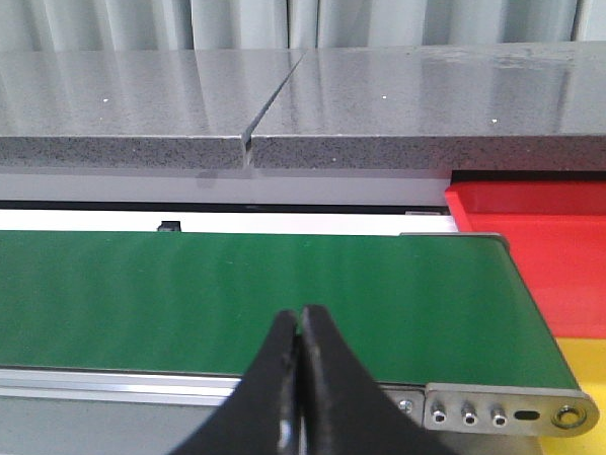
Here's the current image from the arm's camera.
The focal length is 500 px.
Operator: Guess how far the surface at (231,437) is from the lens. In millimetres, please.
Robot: Roughly 67 millimetres.
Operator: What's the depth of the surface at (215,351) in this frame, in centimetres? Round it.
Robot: It's 28 centimetres away.
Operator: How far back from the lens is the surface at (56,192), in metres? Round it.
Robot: Somewhere near 0.60 metres.
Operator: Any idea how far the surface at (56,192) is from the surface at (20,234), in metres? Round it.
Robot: ~0.22 metres
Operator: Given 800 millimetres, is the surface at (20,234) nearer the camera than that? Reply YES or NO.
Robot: YES
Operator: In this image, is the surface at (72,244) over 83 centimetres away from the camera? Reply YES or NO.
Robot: NO
